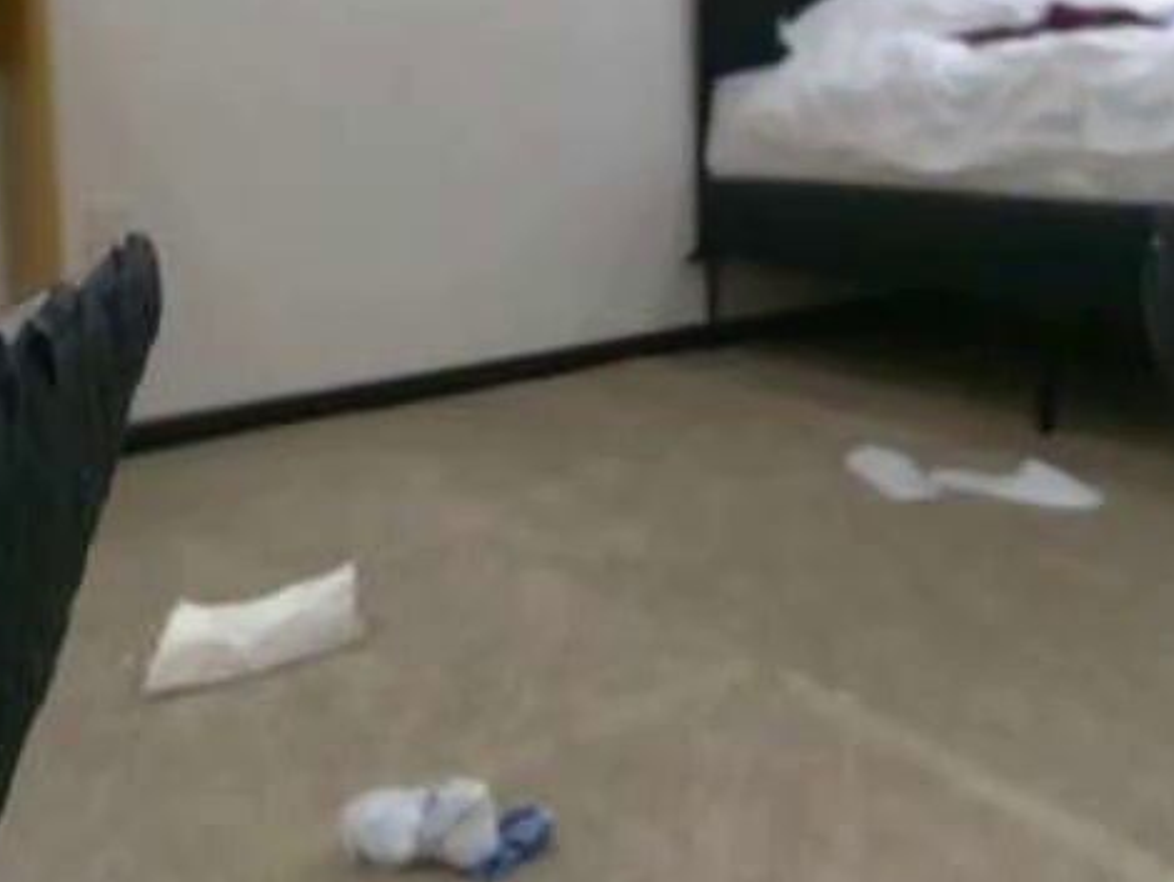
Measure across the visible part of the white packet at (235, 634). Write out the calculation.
Actual size ≈ 25.4 cm
Opposite edges: (148, 655), (359, 606)
Size in pixels = √((359 - 148)² + (655 - 606)²) = 217 px
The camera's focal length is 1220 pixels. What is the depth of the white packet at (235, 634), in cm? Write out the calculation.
Depth = focal length × actual size / size in pixels = 1220 × 25.4 / 217 = 142.8 cm
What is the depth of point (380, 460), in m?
2.292
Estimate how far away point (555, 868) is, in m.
1.077
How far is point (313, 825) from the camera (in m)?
1.152
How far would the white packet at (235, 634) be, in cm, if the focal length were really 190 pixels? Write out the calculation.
Depth = focal length × actual size / size in pixels = 190 × 25.4 / 217 = 22.2 cm
